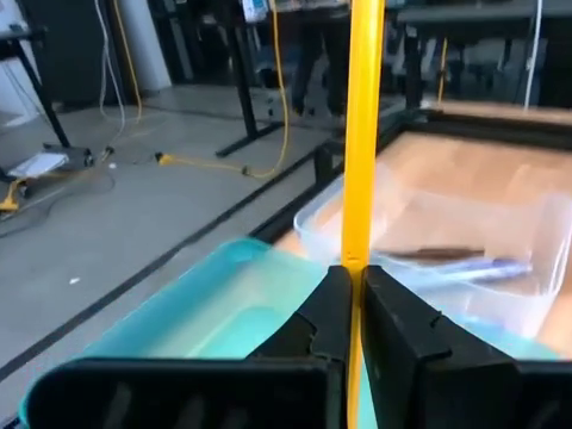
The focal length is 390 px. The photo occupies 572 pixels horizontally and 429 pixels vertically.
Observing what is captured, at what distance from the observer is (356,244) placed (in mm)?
97

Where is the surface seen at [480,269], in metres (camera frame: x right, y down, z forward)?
(0.171, 0.049, 0.325)

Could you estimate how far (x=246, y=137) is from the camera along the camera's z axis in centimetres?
296.1

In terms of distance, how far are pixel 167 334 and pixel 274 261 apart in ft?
0.345

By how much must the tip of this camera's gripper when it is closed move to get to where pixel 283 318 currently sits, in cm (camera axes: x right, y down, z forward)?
(-2.1, 6.8, 22.0)

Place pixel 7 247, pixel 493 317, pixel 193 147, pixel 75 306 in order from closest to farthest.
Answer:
pixel 493 317 < pixel 75 306 < pixel 7 247 < pixel 193 147

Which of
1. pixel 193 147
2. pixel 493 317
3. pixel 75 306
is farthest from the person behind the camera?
pixel 193 147

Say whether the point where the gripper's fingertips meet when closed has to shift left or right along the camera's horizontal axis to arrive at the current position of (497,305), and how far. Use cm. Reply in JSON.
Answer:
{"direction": "right", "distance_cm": 11.9}

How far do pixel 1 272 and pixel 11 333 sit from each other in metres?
0.488

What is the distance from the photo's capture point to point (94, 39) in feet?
12.036

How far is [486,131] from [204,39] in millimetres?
4112

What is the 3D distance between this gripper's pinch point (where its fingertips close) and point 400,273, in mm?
158

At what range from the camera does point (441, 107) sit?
693mm

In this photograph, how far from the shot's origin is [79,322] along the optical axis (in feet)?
4.931

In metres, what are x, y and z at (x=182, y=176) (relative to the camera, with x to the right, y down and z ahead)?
(-0.658, -0.241, 2.548)

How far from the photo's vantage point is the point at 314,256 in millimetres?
300

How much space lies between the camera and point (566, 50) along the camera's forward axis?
0.737 m

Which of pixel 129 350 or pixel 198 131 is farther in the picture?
pixel 198 131

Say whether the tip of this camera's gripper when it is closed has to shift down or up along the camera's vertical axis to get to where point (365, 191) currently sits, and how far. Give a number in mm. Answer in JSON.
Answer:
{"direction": "up", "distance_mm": 26}

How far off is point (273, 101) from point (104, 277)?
2.438 meters

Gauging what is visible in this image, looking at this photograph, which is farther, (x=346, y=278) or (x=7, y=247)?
(x=7, y=247)

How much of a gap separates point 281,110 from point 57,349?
2.617m

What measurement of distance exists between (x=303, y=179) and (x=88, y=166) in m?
1.664

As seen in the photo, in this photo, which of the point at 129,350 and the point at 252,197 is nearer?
the point at 129,350

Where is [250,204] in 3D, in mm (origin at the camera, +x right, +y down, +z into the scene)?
(-185, -54, 2114)

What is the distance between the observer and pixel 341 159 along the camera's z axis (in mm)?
561

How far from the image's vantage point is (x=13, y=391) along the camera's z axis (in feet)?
4.198
